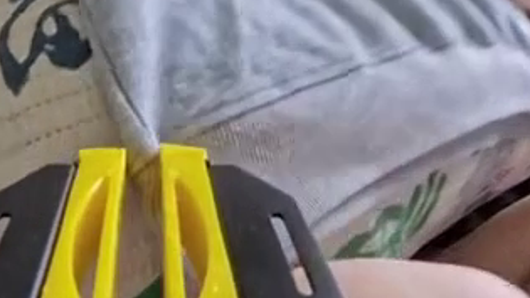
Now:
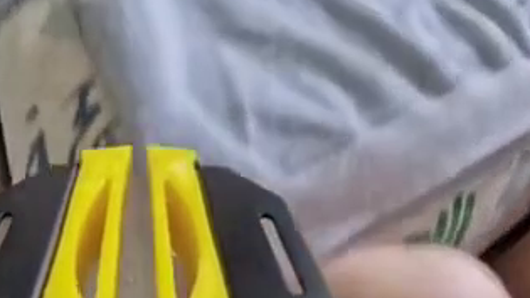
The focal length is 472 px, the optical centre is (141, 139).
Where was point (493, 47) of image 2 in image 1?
[475, 26]
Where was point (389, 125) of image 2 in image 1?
[393, 65]
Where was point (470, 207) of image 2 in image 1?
[441, 185]
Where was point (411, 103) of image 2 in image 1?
[413, 49]
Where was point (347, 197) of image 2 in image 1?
[352, 136]
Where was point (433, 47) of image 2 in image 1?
[426, 6]
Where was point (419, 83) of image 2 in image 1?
[419, 34]
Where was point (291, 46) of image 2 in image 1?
out of view
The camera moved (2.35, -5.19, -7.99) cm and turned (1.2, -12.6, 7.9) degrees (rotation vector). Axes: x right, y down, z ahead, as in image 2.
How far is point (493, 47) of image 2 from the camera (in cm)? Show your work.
Match in image 1: (475, 26)
Lens distortion: too large to triangulate
Estimated depth ≈ 35.9 cm
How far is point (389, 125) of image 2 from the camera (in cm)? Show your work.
Match in image 1: (393, 65)
Lens distortion: too large to triangulate
Estimated depth ≈ 29.5 cm
